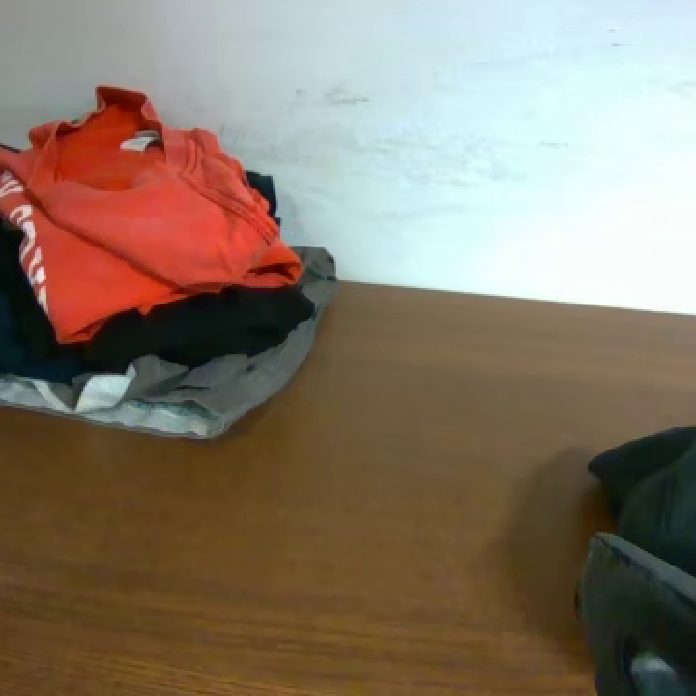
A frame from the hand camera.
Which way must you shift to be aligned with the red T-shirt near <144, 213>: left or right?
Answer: Left
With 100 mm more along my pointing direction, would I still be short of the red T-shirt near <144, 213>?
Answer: Yep
